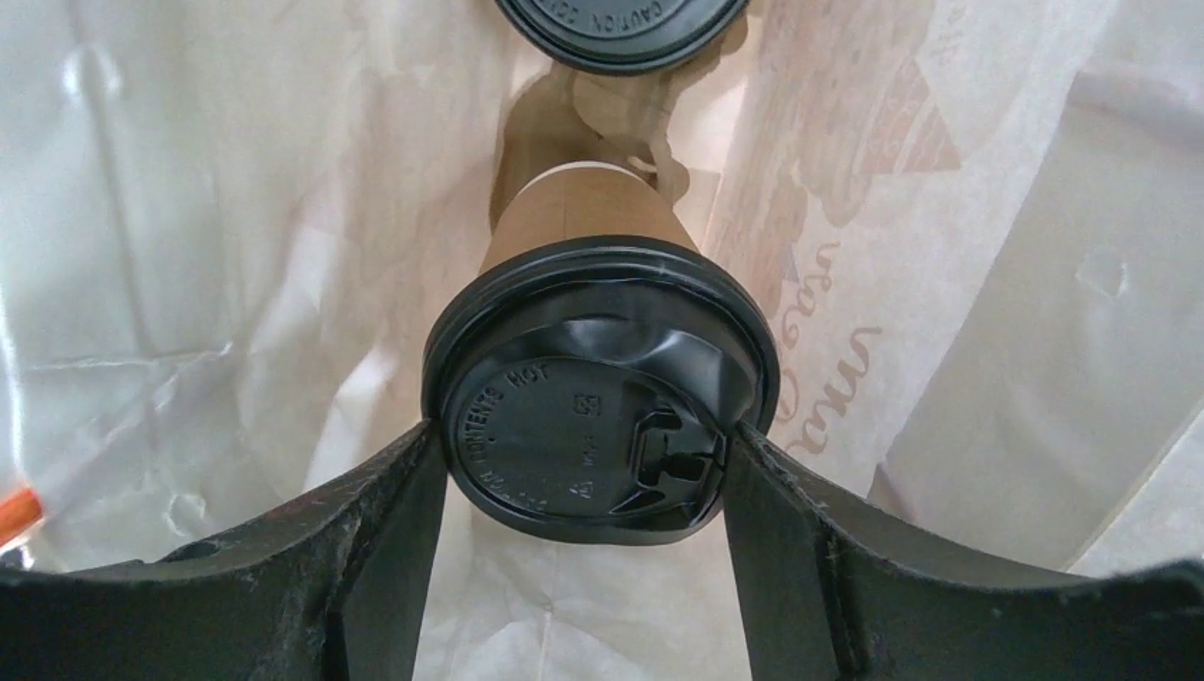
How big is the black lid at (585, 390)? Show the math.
Real size: about 8.1 cm
Edges: (423, 390), (775, 390)
Apparent size = 775 - 423 = 352 px
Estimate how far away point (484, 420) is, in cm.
13.1
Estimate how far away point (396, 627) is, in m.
0.102
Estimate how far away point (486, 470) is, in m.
0.138
